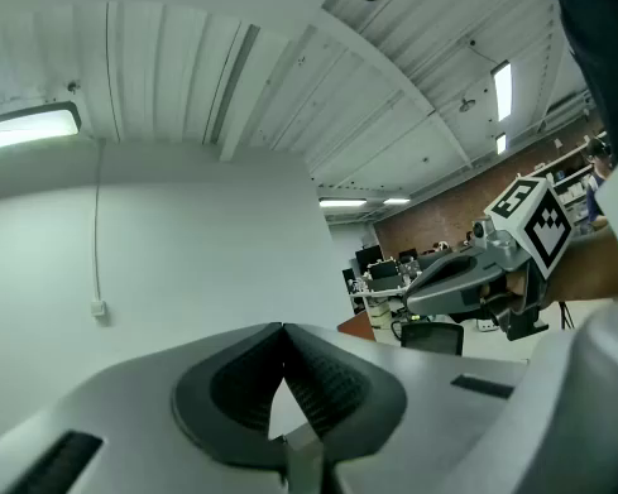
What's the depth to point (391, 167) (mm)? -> The distance between the lens and point (391, 167) is 3188 millimetres.
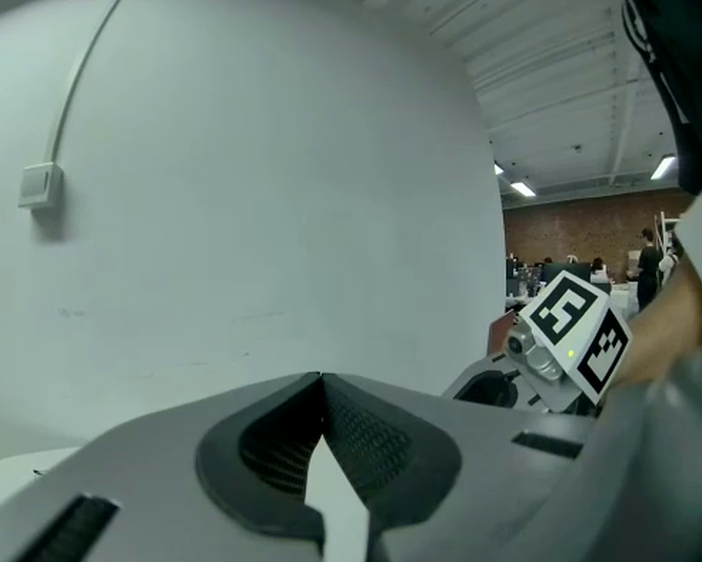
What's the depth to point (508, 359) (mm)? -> The distance between the lens and point (508, 359) is 193 millimetres.
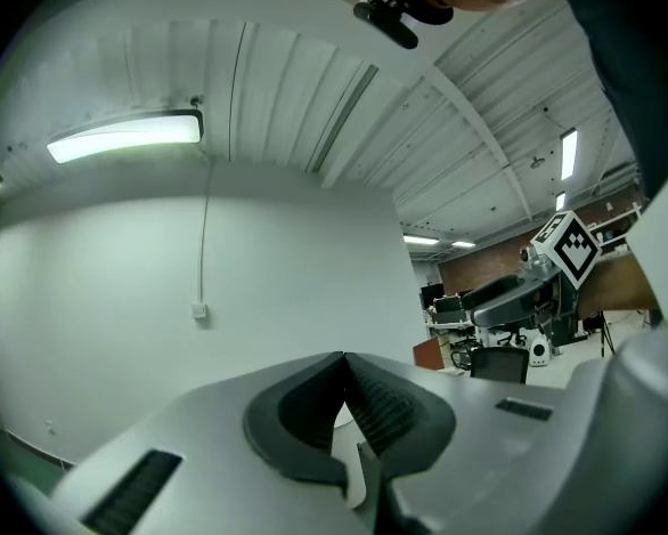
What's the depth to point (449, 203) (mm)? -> The distance between the lens and point (449, 203) is 2489 millimetres.
